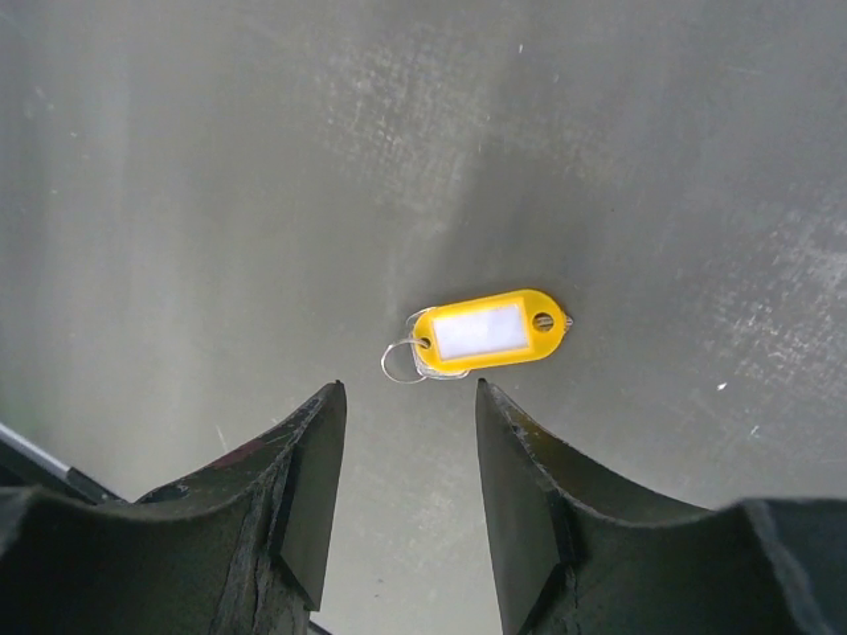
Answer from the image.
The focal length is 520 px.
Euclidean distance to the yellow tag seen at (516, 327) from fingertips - 3.7 cm
